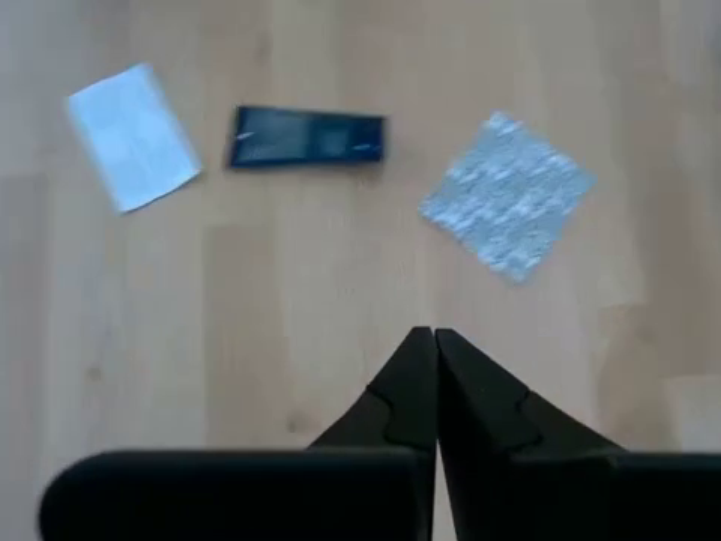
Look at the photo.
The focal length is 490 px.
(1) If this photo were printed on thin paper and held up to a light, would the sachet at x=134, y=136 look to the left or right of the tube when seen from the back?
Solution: right
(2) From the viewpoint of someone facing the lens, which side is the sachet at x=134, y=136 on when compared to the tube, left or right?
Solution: right
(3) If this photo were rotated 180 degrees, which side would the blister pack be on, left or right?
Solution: left
